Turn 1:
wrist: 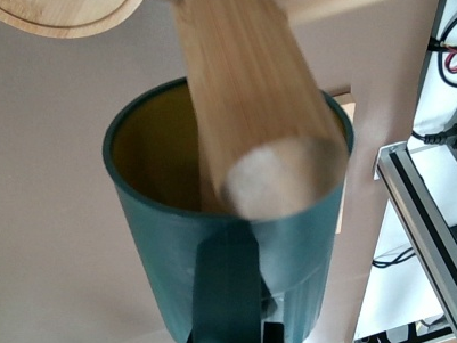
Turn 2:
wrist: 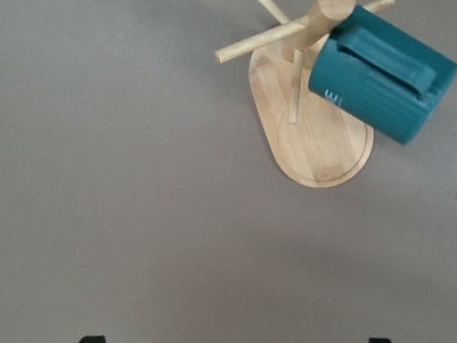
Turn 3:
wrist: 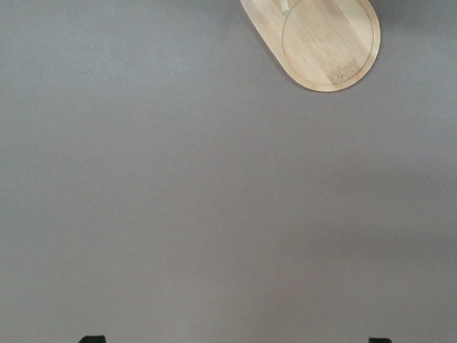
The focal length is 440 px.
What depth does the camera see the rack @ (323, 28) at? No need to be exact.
0.58 m.
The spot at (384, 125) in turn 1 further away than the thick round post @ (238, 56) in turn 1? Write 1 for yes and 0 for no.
1
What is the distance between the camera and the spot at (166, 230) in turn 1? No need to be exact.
0.12 m.
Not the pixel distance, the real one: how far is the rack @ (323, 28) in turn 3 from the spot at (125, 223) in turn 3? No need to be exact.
0.38 m.
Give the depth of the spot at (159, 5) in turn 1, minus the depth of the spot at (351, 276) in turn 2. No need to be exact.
-0.25 m.
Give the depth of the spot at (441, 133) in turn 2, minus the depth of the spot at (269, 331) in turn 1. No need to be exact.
0.44 m.
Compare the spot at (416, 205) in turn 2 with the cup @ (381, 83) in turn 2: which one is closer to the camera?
The cup @ (381, 83) in turn 2.
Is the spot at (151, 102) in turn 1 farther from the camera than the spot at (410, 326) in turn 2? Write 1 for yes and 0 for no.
0
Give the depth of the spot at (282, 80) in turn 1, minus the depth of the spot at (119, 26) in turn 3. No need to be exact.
-0.53 m.
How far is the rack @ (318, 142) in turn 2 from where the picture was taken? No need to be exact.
0.58 m.
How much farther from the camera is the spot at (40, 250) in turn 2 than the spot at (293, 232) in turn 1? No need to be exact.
0.50 m.
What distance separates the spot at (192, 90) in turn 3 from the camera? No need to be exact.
0.61 m.
